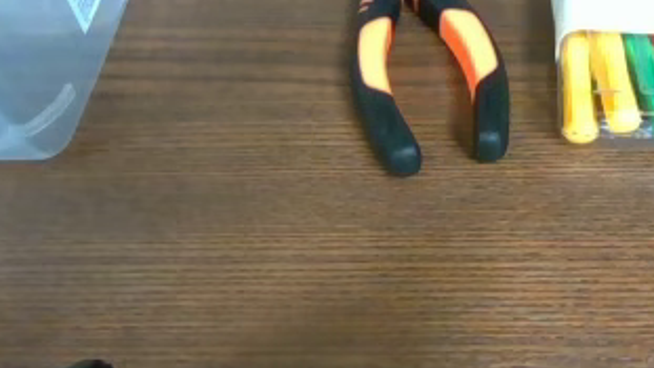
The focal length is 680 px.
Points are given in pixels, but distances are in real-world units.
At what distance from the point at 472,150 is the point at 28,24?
0.485 feet

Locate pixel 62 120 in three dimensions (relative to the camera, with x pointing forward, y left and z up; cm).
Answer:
(25.5, 9.1, 2.3)

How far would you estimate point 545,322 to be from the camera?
0.652 feet

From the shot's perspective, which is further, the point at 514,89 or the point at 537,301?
the point at 514,89

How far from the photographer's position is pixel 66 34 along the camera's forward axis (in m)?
0.25

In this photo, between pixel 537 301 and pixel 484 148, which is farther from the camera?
pixel 484 148

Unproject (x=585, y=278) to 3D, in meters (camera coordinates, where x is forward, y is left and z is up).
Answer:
(0.204, -0.080, -0.030)

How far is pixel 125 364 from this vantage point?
21.3 centimetres

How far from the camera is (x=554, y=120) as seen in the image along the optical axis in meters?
0.24

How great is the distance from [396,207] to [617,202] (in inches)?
2.90

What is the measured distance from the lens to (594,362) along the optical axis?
191mm

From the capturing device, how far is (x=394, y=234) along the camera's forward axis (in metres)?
0.22

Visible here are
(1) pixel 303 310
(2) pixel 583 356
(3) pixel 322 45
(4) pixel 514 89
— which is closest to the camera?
(2) pixel 583 356

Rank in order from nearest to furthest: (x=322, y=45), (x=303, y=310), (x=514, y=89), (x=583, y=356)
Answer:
(x=583, y=356)
(x=303, y=310)
(x=514, y=89)
(x=322, y=45)

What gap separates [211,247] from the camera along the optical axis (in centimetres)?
22.9

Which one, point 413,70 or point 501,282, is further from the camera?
point 413,70

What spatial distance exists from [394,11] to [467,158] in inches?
2.67

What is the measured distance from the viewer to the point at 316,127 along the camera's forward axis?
24.9 cm

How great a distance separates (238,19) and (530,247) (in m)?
0.15

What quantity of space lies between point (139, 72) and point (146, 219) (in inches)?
2.60

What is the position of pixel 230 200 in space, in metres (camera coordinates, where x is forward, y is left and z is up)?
(0.237, 0.031, -0.005)

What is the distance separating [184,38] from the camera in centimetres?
28.1
